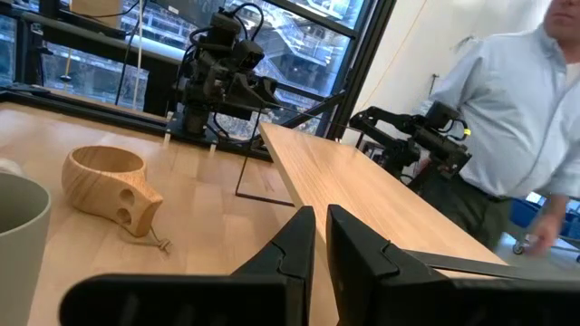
If the grey mug and the wooden cup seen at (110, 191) swapped places, would the grey mug look bigger to the camera afterward?
1: no
2: yes
1

With only the camera's flash as light, would the grey mug receive less flash light than the wooden cup?
1: yes
2: no
2

Hit the wooden cup from its left side, as seen in the image: would it move toward the picture's middle?
1: no
2: yes
2

Which side should I shove the wooden cup from, left or right, so it slides out of the frame across the more distant side edge?
1: left
2: right
1

